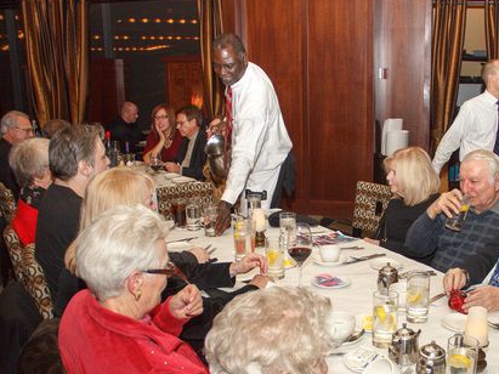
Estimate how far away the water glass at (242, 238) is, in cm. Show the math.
Opposite edges: (239, 216), (243, 257)
Actual size ~ 20.9 cm
Size in the image = sqrt((243 - 239)**2 + (257 - 216)**2) = 41 px
Focal length ~ 630 px
Distance from the camera = focal length * actual size / size in the image = 630 * 20.9 / 41 = 321.1 cm
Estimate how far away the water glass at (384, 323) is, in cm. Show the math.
Opposite edges: (385, 294), (384, 348)
Actual size ~ 17.9 cm
Size in the image = sqrt((385 - 384)**2 + (348 - 294)**2) = 54 px
Distance from the camera = focal length * actual size / size in the image = 630 * 17.9 / 54 = 208.8 cm
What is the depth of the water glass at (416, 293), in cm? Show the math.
Opposite edges: (418, 271), (417, 323)
Actual size ~ 19.1 cm
Size in the image = sqrt((418 - 417)**2 + (323 - 271)**2) = 52 px
Distance from the camera = focal length * actual size / size in the image = 630 * 19.1 / 52 = 231.4 cm
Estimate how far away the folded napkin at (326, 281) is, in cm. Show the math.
Opposite edges: (313, 280), (343, 280)
Actual size ~ 13.1 cm
Size in the image = 343 - 313 = 30 px
Distance from the camera = focal length * actual size / size in the image = 630 * 13.1 / 30 = 275.1 cm
